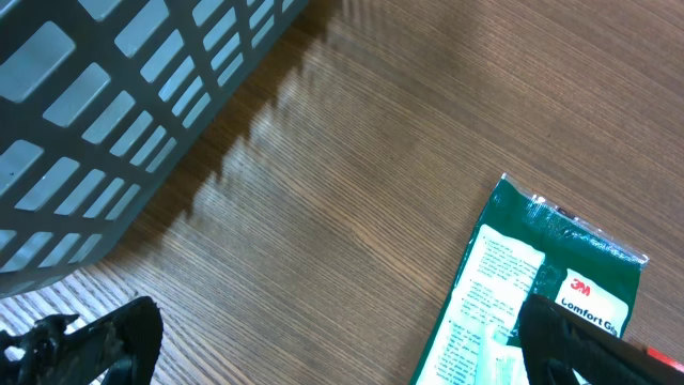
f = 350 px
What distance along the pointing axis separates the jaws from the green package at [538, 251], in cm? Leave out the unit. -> 14.7
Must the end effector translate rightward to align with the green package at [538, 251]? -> yes
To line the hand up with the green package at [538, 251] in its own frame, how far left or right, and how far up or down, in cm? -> right 15.0 / down 8.5
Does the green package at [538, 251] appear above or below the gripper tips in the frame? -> above
